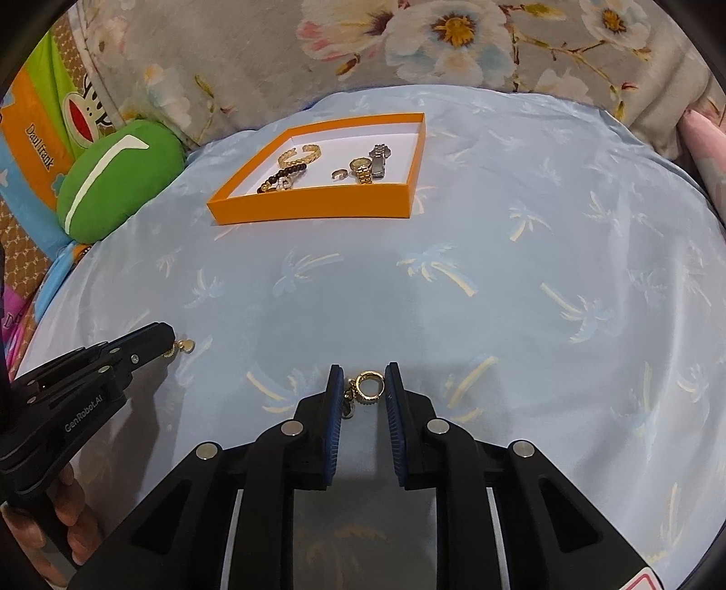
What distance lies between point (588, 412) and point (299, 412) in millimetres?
131

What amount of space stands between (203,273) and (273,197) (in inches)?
3.57

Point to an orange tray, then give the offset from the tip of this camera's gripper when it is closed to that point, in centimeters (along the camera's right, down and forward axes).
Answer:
(313, 207), offset (-4.4, -11.9, 9.4)

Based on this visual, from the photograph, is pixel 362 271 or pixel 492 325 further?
pixel 362 271

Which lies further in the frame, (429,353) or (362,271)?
(362,271)

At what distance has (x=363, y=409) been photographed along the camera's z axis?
4.83 inches

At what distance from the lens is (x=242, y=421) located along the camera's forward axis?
12.5 cm

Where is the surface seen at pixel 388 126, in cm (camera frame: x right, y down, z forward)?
(3.2, -24.2, 32.5)

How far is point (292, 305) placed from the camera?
17.1cm

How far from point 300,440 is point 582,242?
8.79 inches

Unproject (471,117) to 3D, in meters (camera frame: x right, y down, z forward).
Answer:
(0.147, -0.259, 0.304)

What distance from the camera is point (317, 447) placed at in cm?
7.5

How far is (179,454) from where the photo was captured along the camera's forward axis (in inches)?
4.50

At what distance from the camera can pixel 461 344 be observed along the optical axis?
13.6cm

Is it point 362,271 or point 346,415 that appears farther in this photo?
point 362,271

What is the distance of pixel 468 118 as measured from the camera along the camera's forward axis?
11.97 inches

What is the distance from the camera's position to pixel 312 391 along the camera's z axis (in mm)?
132

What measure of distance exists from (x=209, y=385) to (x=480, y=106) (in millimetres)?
460
